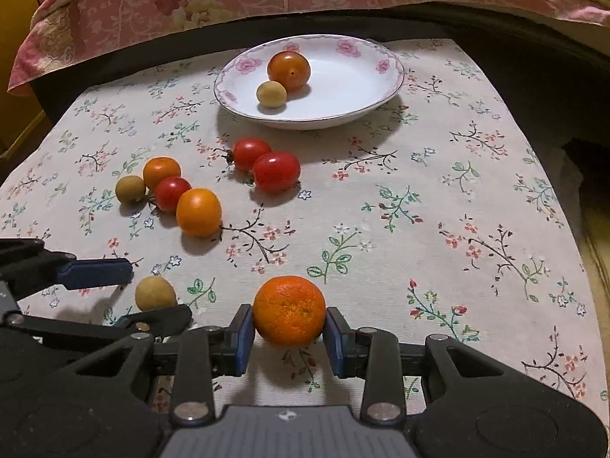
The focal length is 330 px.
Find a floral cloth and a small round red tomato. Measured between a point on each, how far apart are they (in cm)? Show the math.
Floral cloth: at (424, 217), depth ≈ 21.2 cm
Small round red tomato: at (277, 171), depth ≈ 22.5 cm
Difference across the image ≈ 10.5 cm
Depth difference = 22.5 - 21.2 = 1.3 cm
Total distance = sqrt(difference across the image^2 + depth difference^2) = sqrt(10.5^2 + 1.3^2) = 10.6 cm
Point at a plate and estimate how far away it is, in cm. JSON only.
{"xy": [355, 76], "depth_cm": 30.8}
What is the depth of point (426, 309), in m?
0.18
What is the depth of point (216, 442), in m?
0.05
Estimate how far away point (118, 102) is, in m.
0.37
